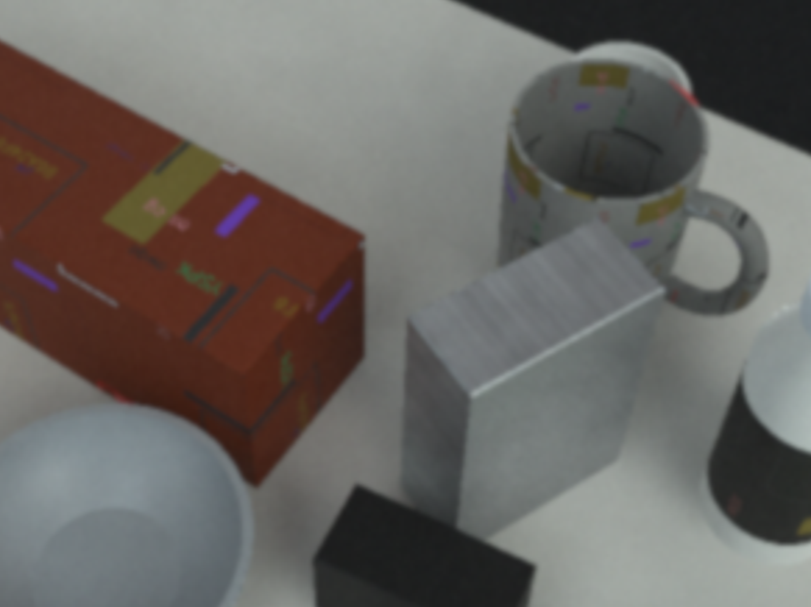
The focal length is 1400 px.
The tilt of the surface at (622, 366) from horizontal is 90°.
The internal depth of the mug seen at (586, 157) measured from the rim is 0.085 meters.
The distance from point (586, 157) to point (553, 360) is 0.155 meters.
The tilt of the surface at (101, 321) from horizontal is 90°.
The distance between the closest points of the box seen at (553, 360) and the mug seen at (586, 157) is 0.020 meters.
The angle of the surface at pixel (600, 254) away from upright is 90°.
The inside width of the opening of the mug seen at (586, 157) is 0.066 meters.
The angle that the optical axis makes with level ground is 54°.
